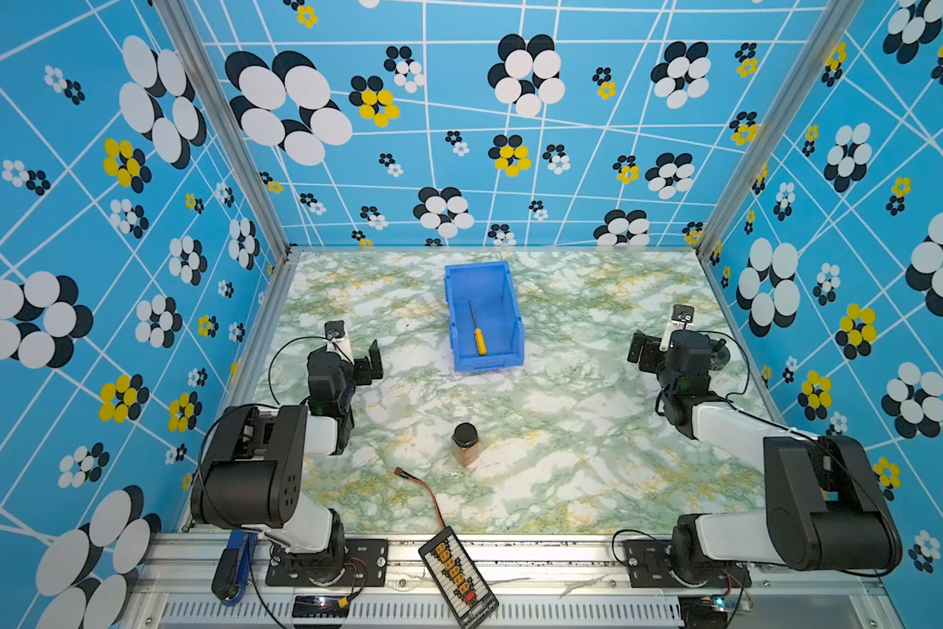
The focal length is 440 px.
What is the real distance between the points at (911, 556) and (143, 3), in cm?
152.8
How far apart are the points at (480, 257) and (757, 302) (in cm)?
68.5
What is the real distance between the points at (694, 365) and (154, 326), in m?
0.914
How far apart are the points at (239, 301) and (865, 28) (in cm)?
139.3
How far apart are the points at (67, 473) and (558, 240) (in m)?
1.108
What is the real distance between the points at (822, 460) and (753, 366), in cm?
62.7
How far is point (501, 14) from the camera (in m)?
0.823
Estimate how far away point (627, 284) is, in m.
1.147
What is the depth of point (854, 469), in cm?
45.0
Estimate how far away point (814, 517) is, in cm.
43.3
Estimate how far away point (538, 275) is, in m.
1.169
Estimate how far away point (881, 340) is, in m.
0.738
